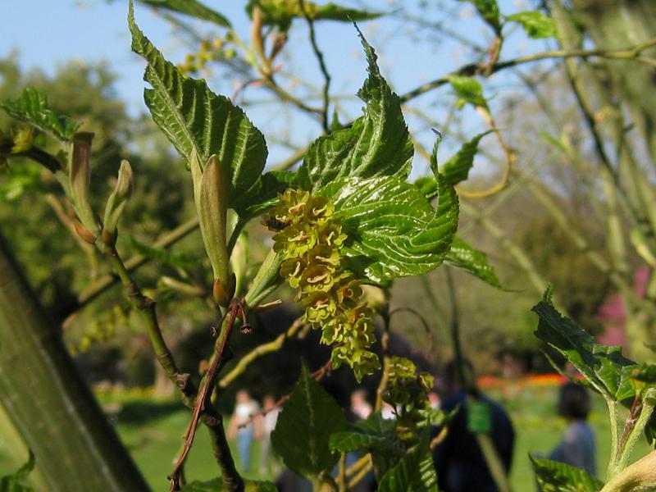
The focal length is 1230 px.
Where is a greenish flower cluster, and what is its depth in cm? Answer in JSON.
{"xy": [324, 277], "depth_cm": 35.8}
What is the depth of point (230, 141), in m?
0.37
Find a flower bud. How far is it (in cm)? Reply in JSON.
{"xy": [118, 199], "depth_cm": 40.8}
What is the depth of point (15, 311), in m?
0.45
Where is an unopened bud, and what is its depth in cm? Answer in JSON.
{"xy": [213, 216], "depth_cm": 35.8}
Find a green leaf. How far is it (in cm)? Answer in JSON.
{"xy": [362, 138], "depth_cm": 37.4}
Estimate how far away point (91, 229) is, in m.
0.41
